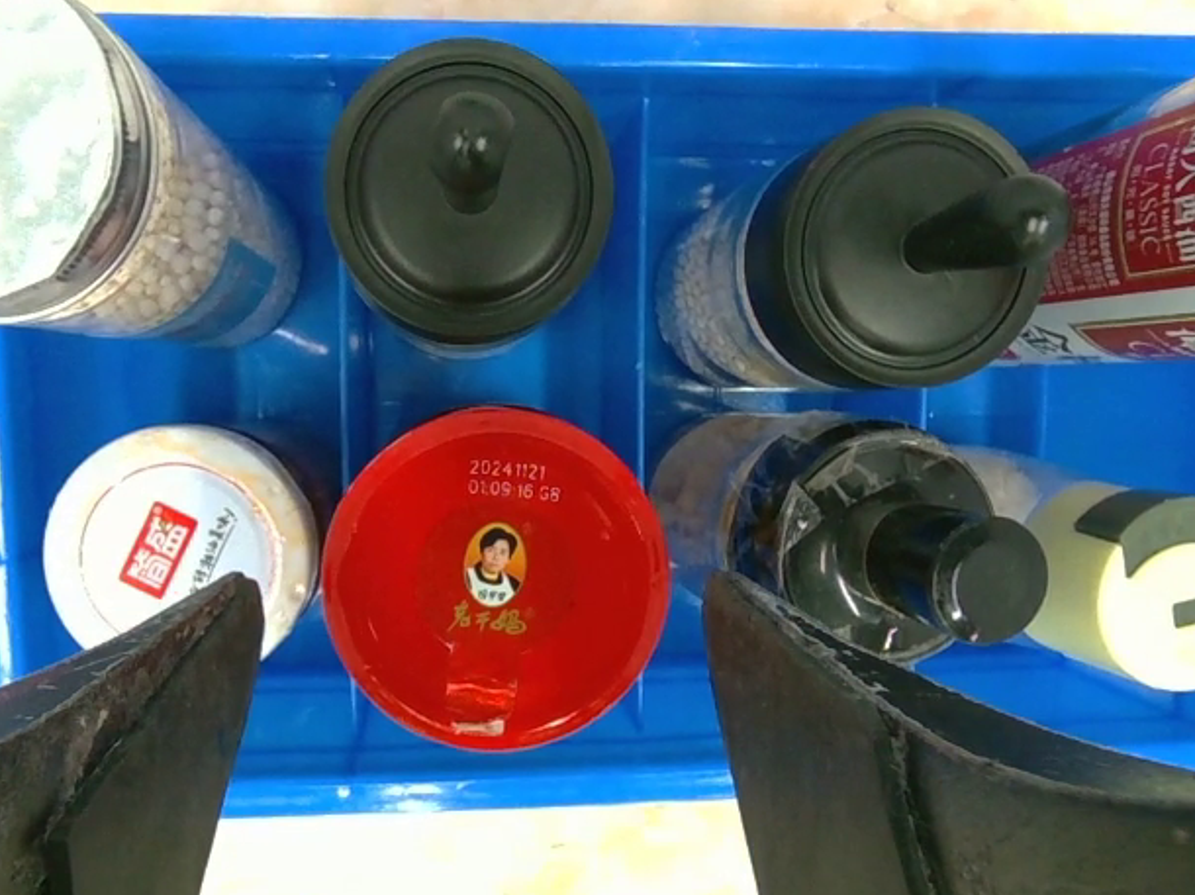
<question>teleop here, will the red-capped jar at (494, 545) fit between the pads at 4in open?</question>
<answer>yes</answer>
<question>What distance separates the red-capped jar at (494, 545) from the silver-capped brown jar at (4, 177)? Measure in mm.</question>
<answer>They're about 102mm apart.</answer>
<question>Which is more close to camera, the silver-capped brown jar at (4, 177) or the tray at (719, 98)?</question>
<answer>The silver-capped brown jar is nearer.</answer>
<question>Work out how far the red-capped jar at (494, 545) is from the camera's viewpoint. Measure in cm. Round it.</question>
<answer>Roughly 16cm from the viewpoint.</answer>
